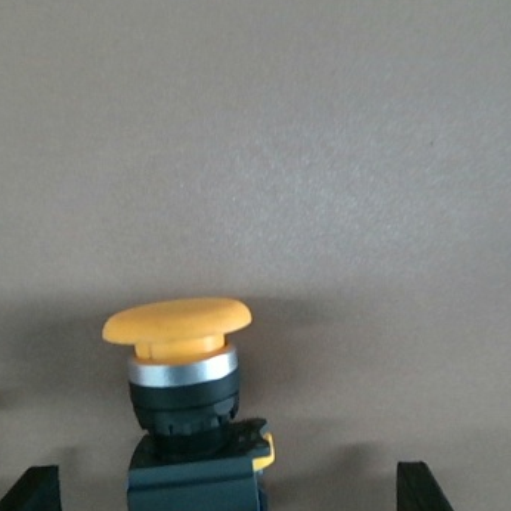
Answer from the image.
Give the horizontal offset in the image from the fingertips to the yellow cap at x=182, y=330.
left by 0.01 metres
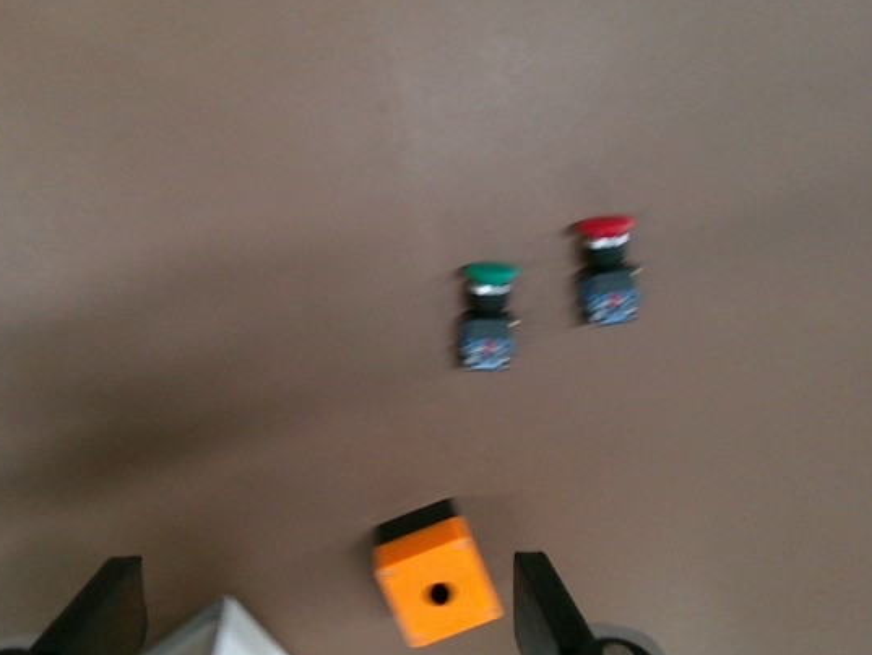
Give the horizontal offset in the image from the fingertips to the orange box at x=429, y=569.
right by 0.06 metres
